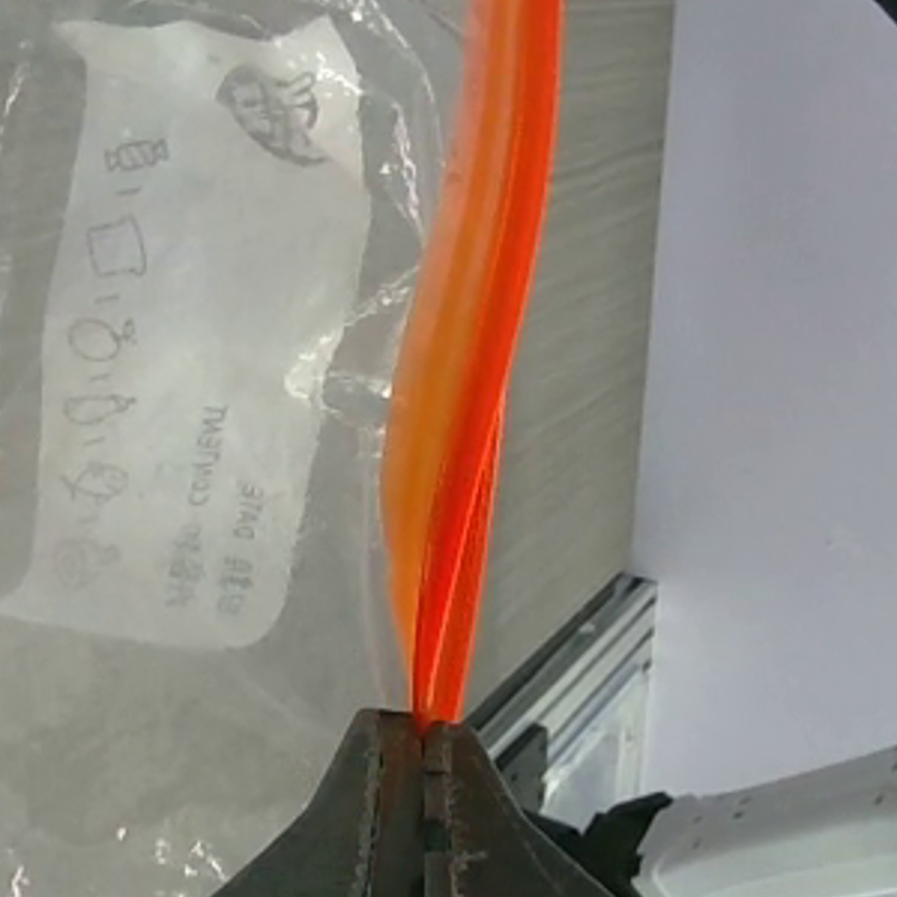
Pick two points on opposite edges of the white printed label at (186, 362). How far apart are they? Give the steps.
Physical span ≈ 21.5 cm
Edge pixels: (156, 644), (222, 34)
Span in pixels = √((222 - 156)² + (644 - 34)²) = 614 px
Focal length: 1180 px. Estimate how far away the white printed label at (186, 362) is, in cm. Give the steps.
Depth = focal length · physical span / span in pixels = 1180 · 21.5 / 614 = 41.3 cm
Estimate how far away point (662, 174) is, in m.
0.766
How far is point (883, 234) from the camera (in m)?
0.750
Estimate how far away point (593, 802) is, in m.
0.932
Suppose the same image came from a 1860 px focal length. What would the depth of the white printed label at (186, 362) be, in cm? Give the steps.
Depth = focal length · physical span / span in pixels = 1860 · 21.5 / 614 = 65.1 cm
